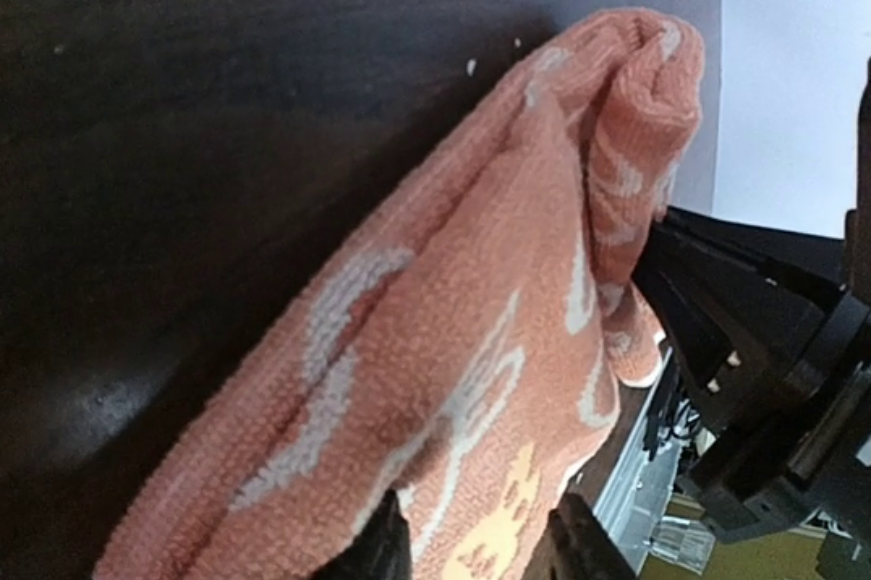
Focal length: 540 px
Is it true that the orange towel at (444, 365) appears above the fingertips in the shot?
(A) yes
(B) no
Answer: (A) yes
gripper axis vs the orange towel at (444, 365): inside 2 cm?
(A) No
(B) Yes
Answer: (A) No
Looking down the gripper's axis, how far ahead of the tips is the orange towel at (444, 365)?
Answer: 0.005 m.
